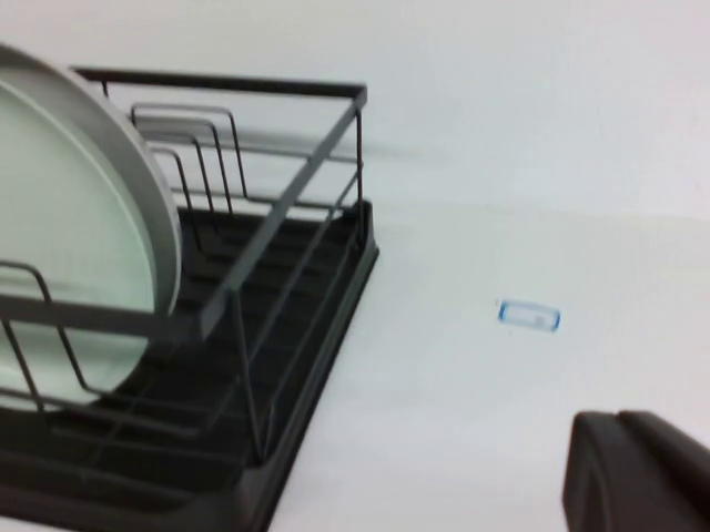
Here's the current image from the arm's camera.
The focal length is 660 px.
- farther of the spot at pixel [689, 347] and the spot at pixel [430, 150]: The spot at pixel [430, 150].
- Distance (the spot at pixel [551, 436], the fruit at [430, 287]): Fruit not found.
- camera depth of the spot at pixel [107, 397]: 349 millimeters.
